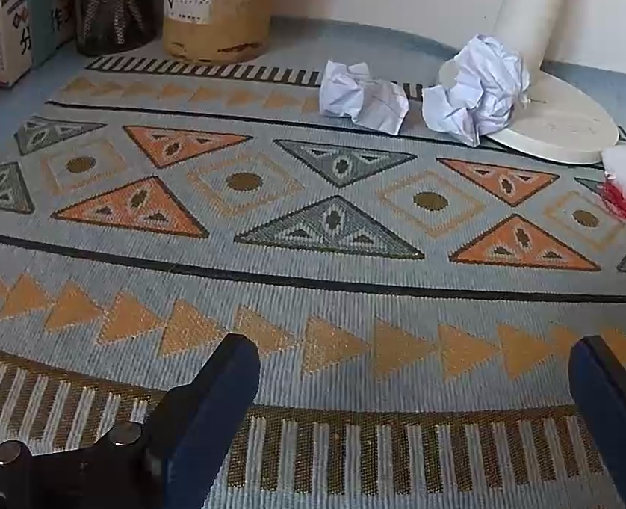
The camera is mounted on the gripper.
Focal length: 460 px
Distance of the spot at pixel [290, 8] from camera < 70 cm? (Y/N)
Y
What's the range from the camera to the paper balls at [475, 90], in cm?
25.1 cm
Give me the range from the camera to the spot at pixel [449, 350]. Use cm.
17.3 cm
